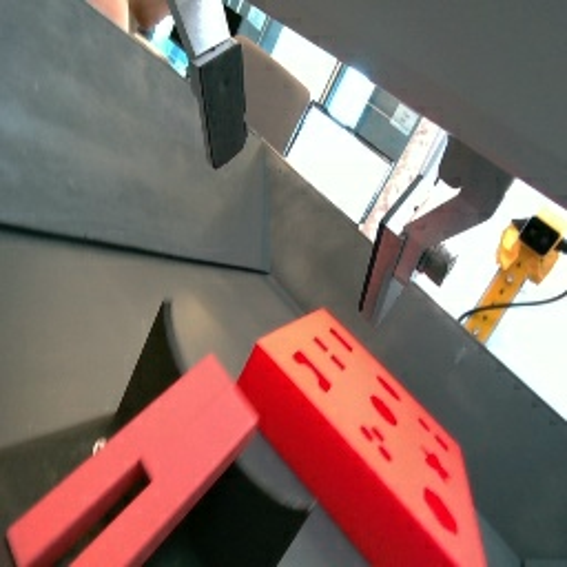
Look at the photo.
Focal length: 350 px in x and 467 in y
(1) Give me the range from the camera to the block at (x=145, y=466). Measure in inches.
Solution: 6.1 in
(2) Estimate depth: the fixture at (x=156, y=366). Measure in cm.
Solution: 20.6 cm
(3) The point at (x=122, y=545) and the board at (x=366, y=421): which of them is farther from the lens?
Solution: the board at (x=366, y=421)
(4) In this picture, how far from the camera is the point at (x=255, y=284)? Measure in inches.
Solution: 22.5 in
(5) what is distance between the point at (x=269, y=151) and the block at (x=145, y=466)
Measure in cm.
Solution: 60.1 cm
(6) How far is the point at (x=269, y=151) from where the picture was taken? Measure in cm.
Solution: 69.5 cm
